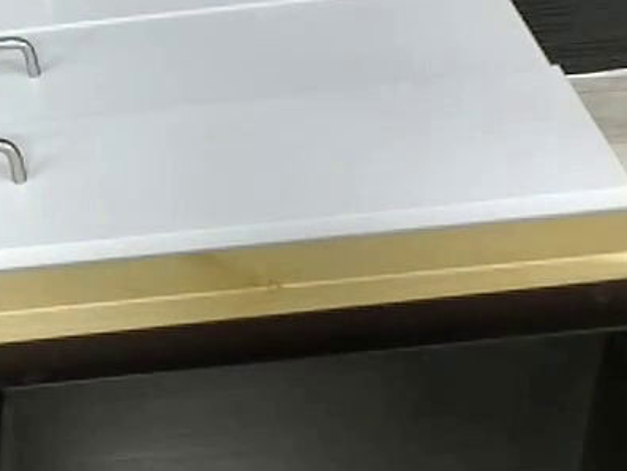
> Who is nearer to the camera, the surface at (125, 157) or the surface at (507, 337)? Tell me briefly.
That would be the surface at (507, 337).
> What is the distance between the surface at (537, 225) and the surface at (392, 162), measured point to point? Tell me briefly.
About 3.8 inches.
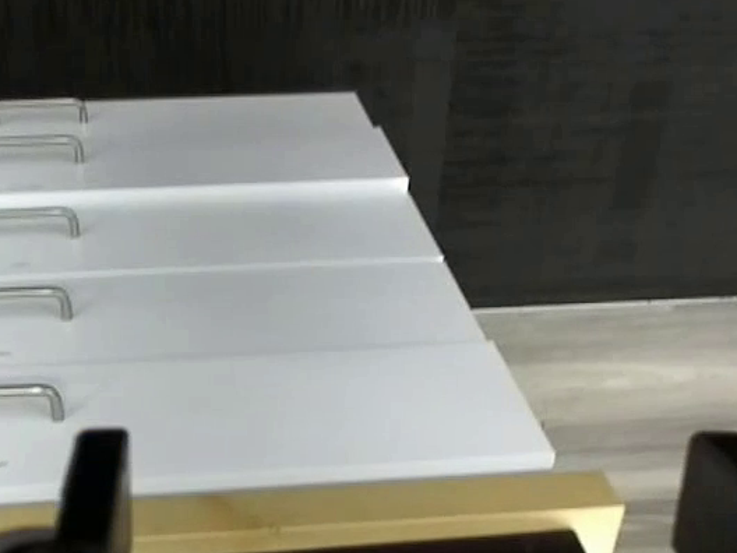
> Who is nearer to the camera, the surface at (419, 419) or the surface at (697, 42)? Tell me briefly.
That would be the surface at (419, 419).
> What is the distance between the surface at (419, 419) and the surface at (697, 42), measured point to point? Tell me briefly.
About 40.4 inches.
